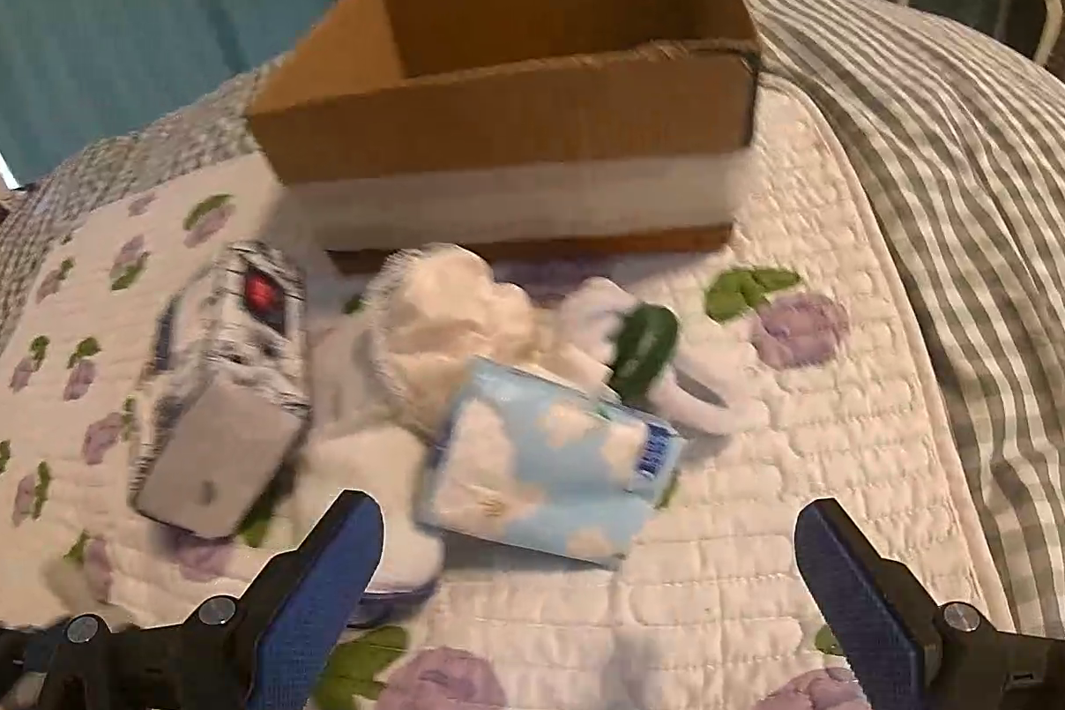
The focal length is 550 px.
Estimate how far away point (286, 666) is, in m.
0.064
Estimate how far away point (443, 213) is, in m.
0.229
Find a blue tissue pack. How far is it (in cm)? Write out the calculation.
Location: (543, 461)
Edge pixels: (438, 437), (658, 505)
Span in the image = sqrt((658 - 438)^2 + (505 - 437)^2) = 230 px
Actual span ≈ 7.2 cm
Depth = focal length * actual span / span in the image = 550 * 7.2 / 230 = 17.2 cm
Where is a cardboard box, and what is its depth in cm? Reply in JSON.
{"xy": [521, 108], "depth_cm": 18.6}
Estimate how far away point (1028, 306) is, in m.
0.208
